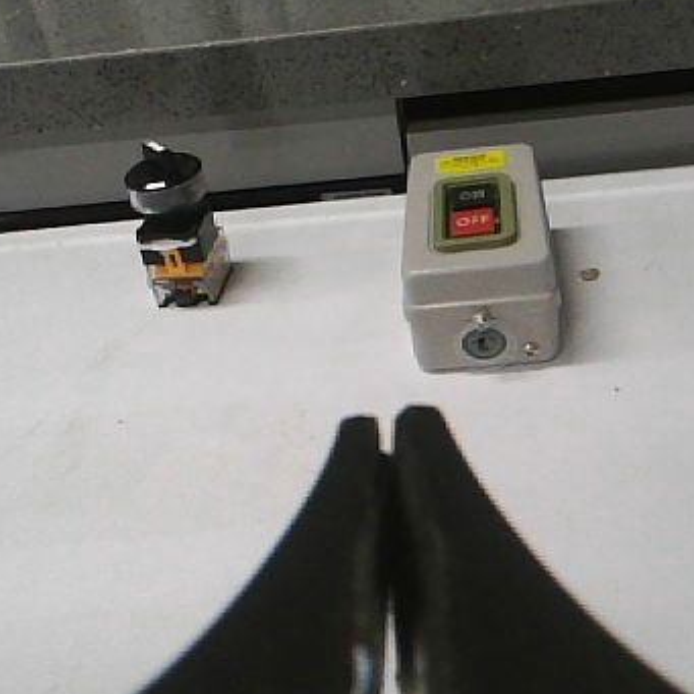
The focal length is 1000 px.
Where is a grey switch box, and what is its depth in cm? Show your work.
Location: (479, 273)
Edges: (401, 266), (549, 251)
Size in the image = √((549 - 401)² + (266 - 251)²) = 149 px
Physical size ≈ 5.6 cm
Depth = focal length · physical size / size in the image = 1000 · 5.6 / 149 = 37.6 cm
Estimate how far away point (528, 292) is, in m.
0.372
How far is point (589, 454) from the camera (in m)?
0.347
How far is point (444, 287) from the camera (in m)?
0.374
